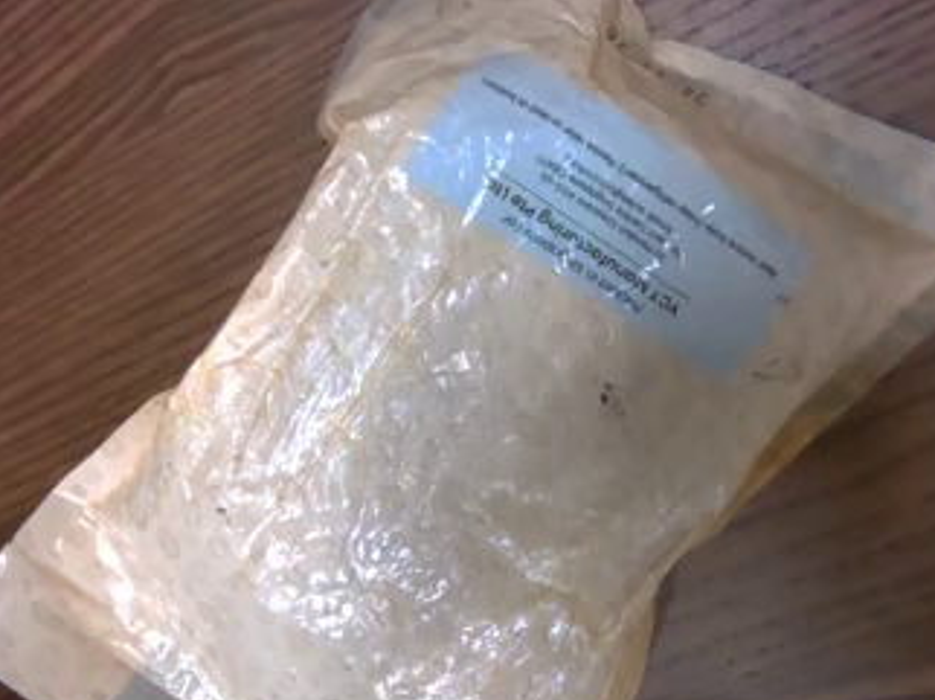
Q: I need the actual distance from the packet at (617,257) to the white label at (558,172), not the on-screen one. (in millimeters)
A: 20 millimeters.
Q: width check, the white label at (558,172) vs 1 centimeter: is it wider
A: Yes.
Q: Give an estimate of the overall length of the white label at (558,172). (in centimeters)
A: 7.6 centimeters.
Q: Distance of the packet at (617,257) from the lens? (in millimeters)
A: 187 millimeters.
